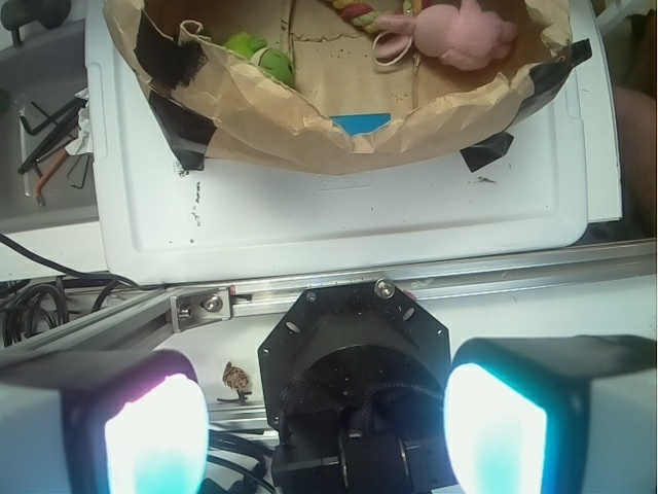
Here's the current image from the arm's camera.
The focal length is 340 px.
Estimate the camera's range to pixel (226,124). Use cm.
17.7 cm
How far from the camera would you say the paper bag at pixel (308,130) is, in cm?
15.3 cm
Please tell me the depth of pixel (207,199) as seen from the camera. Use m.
0.290 m
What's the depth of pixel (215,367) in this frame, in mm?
321 mm
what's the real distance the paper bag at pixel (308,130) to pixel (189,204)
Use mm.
172 mm
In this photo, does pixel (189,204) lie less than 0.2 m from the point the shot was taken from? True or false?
false
